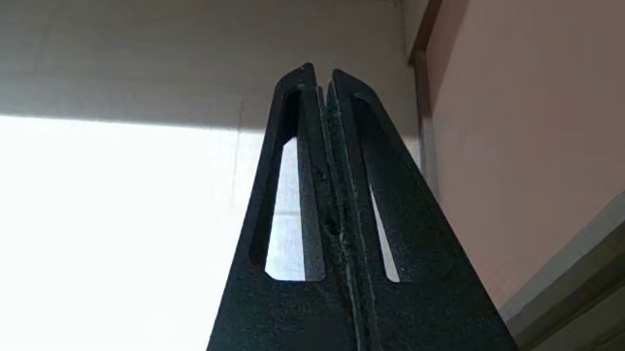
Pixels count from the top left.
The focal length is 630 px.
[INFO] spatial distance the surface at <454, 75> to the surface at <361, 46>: 24.0 cm
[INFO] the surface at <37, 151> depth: 82.6 cm
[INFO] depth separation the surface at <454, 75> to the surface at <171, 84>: 14.6 cm
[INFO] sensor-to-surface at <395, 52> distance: 94.9 cm
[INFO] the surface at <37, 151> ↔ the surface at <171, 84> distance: 20.4 cm
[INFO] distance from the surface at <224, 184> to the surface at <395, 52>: 33.5 cm
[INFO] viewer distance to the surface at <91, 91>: 87.3 cm
